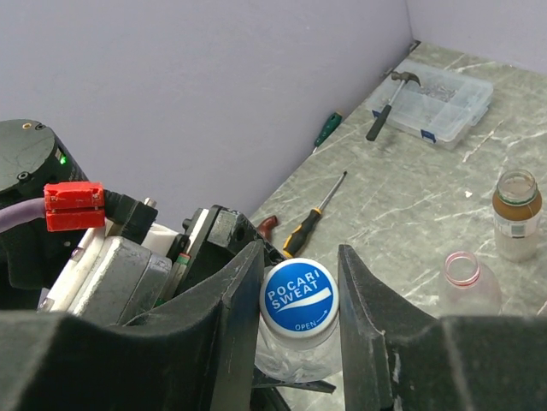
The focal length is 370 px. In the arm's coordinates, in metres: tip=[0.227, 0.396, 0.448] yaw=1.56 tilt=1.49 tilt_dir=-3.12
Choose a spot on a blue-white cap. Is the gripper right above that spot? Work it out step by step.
Blue-white cap: at (299, 291)
Where the gripper would land: (459, 396)
Offset right in the image ≈ 0.002 m
Offset up in the image ≈ -0.020 m, ignoring height (the point only appears above the landing spot because of the viewpoint)
Image right, in the arm's axes = (cos(yaw), sin(yaw)) = (cos(1.56), sin(1.56)) = (0.011, 1.000)
Image up, in the arm's axes = (-sin(yaw), cos(yaw)) = (-1.000, 0.011)
Move = offset right * image right + offset up * image up = 0.002 * (0.011, 1.000) + (-0.020) * (-1.000, 0.011) = (0.020, 0.002) m
Target = tip + move = (0.227, 0.396) + (0.020, 0.002) = (0.247, 0.398) m
Distance to move = sqrt(0.020^2 + 0.002^2) = 0.02010 m
Lined up (within 0.02 m)? 0.02010 >= 0.02, so no
